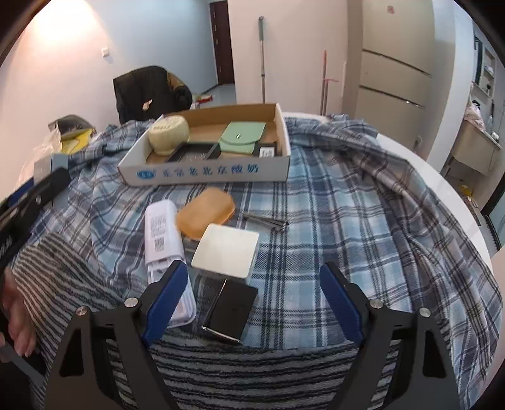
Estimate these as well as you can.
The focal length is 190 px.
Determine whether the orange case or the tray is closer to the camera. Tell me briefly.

Closer: the orange case

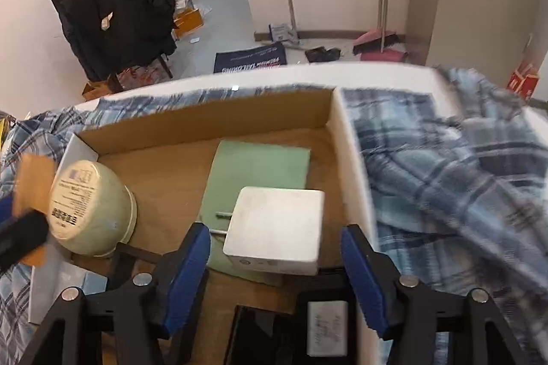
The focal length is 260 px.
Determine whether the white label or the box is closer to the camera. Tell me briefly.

Closer: the white label

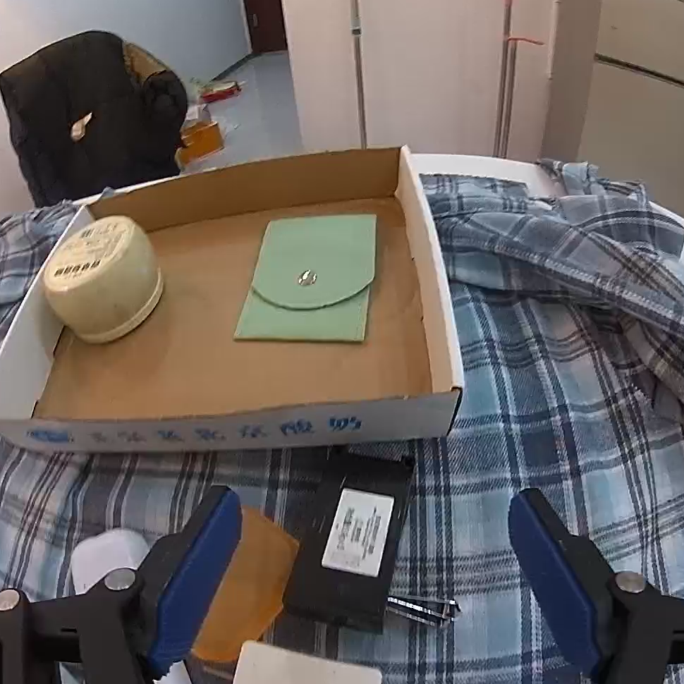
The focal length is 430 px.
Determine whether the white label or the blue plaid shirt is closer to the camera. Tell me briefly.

Closer: the white label

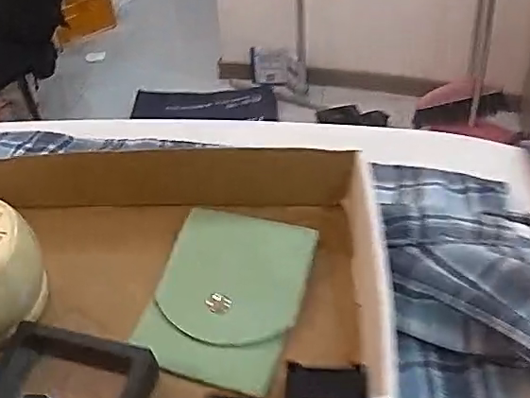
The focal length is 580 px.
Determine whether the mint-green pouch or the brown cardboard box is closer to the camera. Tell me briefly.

Closer: the brown cardboard box

